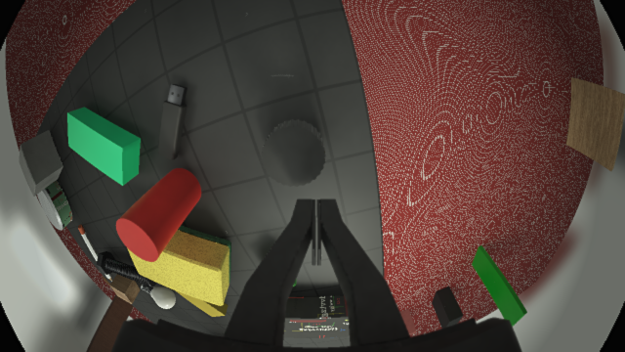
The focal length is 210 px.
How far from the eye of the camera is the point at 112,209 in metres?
0.159

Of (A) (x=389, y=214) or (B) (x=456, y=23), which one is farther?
(A) (x=389, y=214)

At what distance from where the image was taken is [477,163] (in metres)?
1.062

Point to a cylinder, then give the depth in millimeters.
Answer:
(158,214), 97 millimeters

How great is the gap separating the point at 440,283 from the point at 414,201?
1220 millimetres

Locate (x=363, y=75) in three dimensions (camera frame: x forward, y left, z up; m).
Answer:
(0.862, -0.234, 0.457)

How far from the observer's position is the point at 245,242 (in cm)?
17.2

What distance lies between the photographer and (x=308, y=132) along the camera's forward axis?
11.1 cm

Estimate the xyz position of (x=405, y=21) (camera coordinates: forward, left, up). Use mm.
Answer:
(730, -441, 731)

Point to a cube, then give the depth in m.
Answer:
(125, 288), 0.197 m

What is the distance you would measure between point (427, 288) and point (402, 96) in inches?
71.95

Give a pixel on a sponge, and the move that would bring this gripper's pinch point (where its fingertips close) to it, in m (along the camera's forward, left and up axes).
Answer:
(191, 265), offset (0.023, 0.099, -0.054)

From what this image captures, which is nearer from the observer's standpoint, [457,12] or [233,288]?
[233,288]

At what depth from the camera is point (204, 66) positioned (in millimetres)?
108

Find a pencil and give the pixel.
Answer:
[91, 245]

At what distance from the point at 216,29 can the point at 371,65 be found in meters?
0.910

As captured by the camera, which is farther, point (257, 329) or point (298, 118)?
point (298, 118)

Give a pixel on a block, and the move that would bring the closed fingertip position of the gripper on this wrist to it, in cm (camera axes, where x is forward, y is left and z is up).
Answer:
[104, 145], offset (-1.1, 16.5, 4.2)

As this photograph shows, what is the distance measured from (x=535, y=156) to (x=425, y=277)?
1.473 meters

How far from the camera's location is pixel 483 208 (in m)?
1.230

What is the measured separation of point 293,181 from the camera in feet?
0.406

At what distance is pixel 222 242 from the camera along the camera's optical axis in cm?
16.6

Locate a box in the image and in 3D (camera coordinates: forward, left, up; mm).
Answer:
[316, 317], at (186, -5, -149)
